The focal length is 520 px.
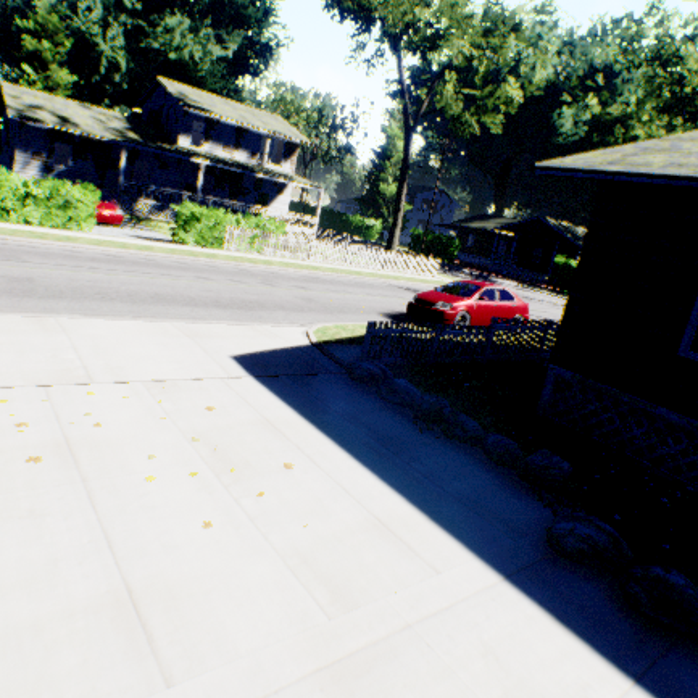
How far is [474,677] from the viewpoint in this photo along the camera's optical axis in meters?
3.87

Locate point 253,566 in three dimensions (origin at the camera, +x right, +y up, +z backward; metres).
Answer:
(-0.81, -1.85, -4.53)

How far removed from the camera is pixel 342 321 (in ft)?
49.1

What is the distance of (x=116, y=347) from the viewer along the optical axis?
8.90 meters

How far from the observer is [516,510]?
6.35 metres

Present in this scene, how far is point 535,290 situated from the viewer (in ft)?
137

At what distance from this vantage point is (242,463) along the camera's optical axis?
614 cm

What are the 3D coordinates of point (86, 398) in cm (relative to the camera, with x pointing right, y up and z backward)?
(-346, -64, -694)

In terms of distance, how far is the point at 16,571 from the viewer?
3999 mm

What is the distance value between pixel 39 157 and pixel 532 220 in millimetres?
44392

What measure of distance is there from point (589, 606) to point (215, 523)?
3.59m

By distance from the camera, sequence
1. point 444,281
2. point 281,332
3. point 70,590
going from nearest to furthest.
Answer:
point 70,590, point 281,332, point 444,281

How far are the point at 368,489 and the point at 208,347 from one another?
5018 mm

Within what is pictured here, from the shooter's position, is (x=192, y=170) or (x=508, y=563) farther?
(x=192, y=170)

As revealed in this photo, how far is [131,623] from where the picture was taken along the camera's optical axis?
12.3ft

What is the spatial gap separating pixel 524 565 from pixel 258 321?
8.98 meters

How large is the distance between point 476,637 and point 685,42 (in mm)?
55517

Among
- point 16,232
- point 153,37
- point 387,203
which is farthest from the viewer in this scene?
point 387,203

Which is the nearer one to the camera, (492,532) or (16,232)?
(492,532)

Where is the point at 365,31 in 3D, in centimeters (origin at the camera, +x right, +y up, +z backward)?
(102, 1982, -3115)

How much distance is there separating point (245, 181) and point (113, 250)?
2594 cm

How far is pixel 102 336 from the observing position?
30.3 ft

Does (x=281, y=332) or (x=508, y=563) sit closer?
(x=508, y=563)
